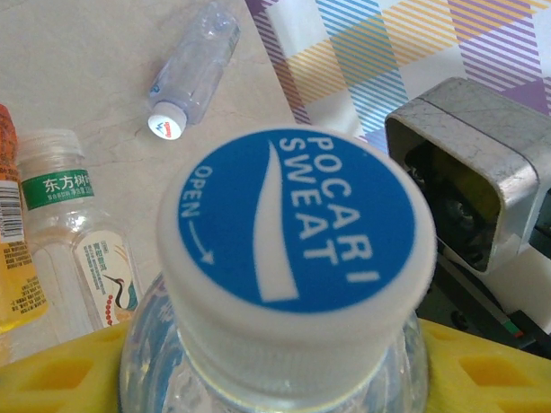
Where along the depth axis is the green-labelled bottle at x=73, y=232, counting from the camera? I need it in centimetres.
21.4 centimetres

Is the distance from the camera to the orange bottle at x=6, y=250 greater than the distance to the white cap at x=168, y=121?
No

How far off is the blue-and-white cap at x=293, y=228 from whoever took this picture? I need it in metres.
0.054 metres

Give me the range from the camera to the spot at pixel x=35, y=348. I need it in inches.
9.0 inches

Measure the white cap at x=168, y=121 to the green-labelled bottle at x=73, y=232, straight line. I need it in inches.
5.6 inches

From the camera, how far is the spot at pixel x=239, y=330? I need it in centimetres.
4.6 centimetres

